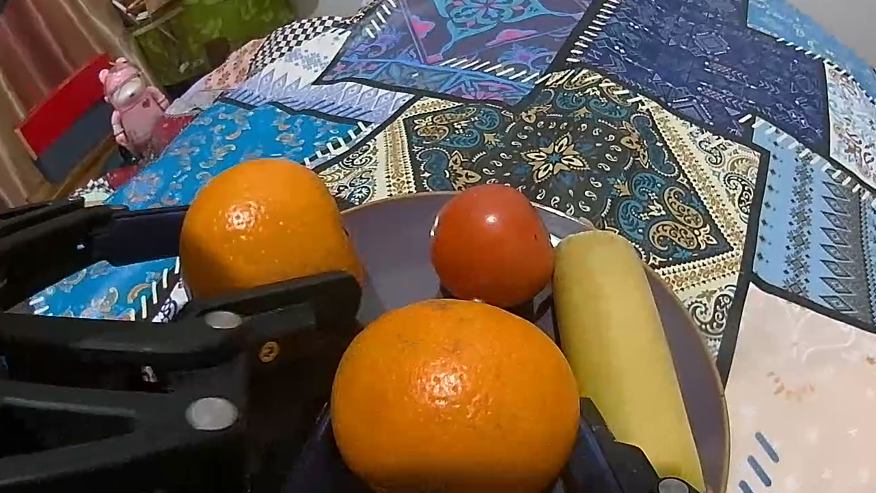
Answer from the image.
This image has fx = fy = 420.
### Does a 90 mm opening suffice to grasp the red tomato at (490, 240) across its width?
Yes.

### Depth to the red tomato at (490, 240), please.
141 mm.

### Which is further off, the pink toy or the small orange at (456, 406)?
The pink toy.

